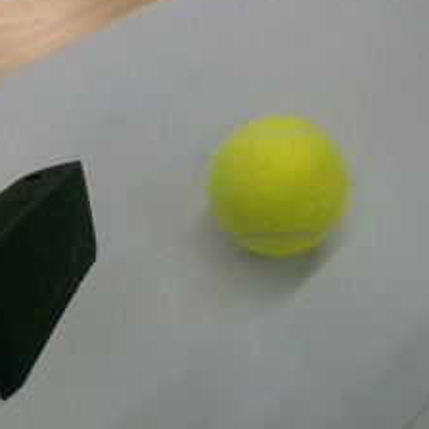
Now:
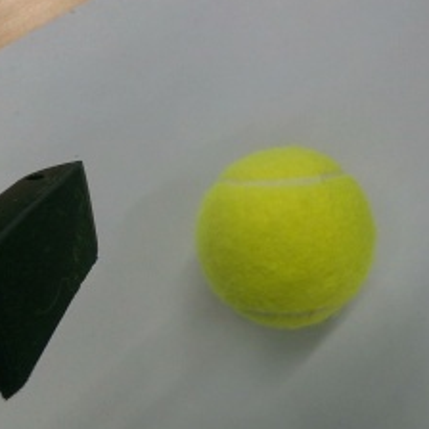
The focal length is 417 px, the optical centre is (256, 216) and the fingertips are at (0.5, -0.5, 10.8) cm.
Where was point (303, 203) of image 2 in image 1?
[290, 145]
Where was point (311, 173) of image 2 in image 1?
[296, 127]
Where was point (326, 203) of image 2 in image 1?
[307, 146]
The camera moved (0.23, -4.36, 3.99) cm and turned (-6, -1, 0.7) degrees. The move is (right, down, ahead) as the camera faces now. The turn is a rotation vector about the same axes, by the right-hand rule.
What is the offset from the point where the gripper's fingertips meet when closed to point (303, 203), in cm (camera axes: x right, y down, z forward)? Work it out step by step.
In image 1: (290, 145)
Lens distortion: small
Without the rotation = (290, 145) rotated by (6, 1, -0.7) degrees = (297, 98)
Parallax in y = 98 - 203 = -105 px
Pixels from centre = 98 - 216 = -118 px
Depth = (focal length * move down - pixels from centre * move ahead) / parallax = (417 * (-4.36) - (-118) * 3.99) / (-105) = (-1818.12 - (-470.82)) / (-105) = -1347.3 / (-105) = 12.8 cm
Right of the camera = (x - centre x) * depth / focal length = (303 - 256) * 12.8 / 417 = 1.4 cm
Down from the camera = (y - centre y) * depth / focal length = (203 - 216) * 12.8 / 417 = -0.4 cm
From the fingertips = (right, down, depth) - fingertips = (1.4, -0.4, 12.8) - (0.5, -0.5, 10.8) = (0.9, 0.1, 2.0) cm
If I closed now, would that point be between the fingertips? no
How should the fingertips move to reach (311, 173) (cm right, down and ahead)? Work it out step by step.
In image 1: (296, 127)
Lens distortion: small
Without the rotation = (296, 127) rotated by (6, 1, -0.7) degrees = (303, 79)
Parallax in y = 79 - 173 = -94 px
Pixels from centre = 79 - 216 = -137 px
Depth = (focal length * move down - pixels from centre * move ahead) / parallax = (417 * (-4.36) - (-137) * 3.99) / (-94) = (-1818.12 - (-546.63)) / (-94) = -1271.49 / (-94) = 13.5 cm
Right of the camera = (x - centre x) * depth / focal length = (311 - 256) * 13.5 / 417 = 1.8 cm
Down from the camera = (y - centre y) * depth / focal length = (173 - 216) * 13.5 / 417 = -1.4 cm
From the fingertips = (right, down, depth) - fingertips = (1.8, -1.4, 13.5) - (0.5, -0.5, 10.8) = (1.3, -0.9, 2.7) cm
If I closed now, would that point be between the fingertips? no
